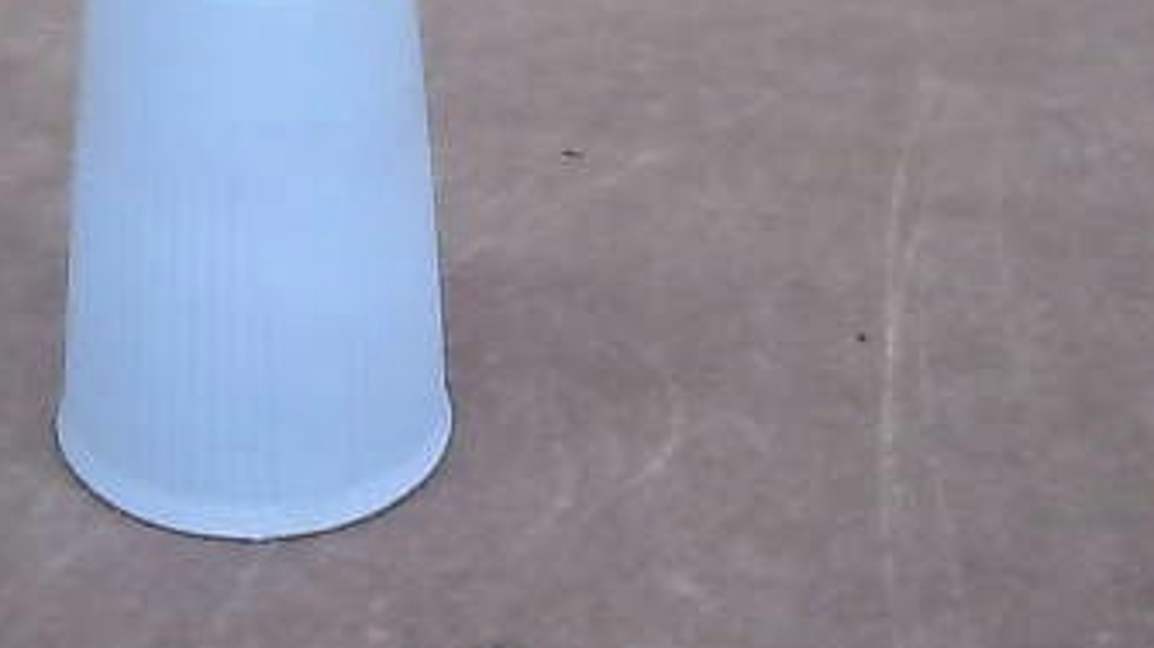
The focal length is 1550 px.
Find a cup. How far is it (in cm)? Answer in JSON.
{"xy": [253, 308], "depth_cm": 28.3}
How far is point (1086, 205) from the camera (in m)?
0.446
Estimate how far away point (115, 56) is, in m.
0.269
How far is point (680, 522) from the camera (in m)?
0.318
